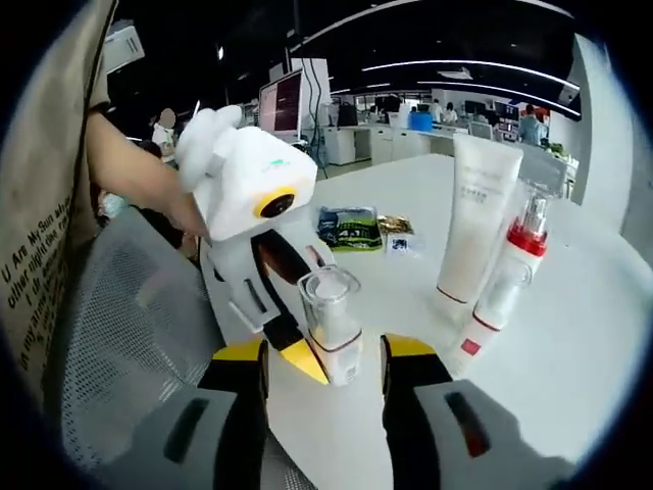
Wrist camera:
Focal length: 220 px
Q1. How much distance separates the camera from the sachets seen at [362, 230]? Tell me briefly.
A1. Its depth is about 14.9 in.

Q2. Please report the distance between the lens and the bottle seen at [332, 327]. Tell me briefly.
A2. Somewhere near 4.2 in.

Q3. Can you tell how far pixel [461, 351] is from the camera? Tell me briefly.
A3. 5.2 in from the camera.

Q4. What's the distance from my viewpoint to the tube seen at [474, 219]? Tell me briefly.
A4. About 5.7 in.

